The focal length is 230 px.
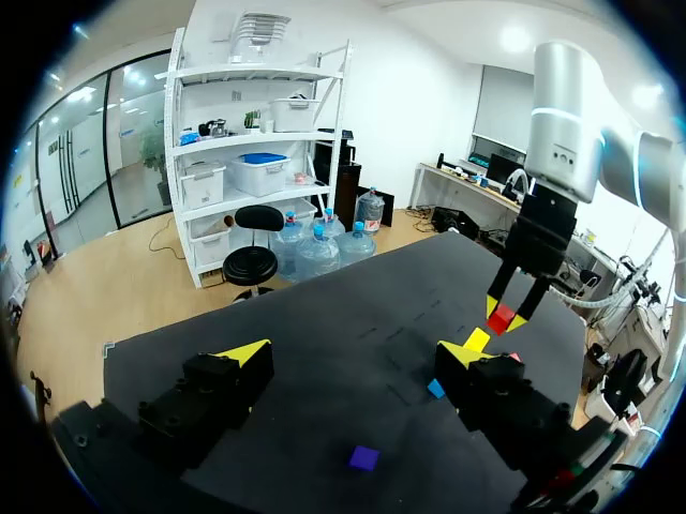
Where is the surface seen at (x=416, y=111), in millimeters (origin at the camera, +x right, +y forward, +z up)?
(707, 2045, 1677)

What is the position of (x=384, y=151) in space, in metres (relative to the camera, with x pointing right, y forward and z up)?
(0.332, 2.183, 1.174)

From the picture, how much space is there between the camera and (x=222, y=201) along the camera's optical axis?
47.59 inches

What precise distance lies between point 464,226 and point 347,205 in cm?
140.8

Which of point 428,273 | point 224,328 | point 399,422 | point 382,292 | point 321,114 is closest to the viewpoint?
point 399,422

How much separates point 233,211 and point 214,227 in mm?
182

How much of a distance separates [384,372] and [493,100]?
133.47 inches

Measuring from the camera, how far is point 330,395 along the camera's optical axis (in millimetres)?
294

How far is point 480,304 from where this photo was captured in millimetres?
506

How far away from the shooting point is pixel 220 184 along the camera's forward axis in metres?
1.136

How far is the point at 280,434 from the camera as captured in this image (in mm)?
229

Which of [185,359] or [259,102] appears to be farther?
[259,102]

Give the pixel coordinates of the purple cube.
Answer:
(363, 459)

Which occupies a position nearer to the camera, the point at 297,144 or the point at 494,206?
the point at 297,144

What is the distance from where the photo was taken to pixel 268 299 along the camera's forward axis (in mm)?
437

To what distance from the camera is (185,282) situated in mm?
1377

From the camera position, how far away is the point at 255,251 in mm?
1209

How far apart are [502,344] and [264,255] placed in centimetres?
117.2
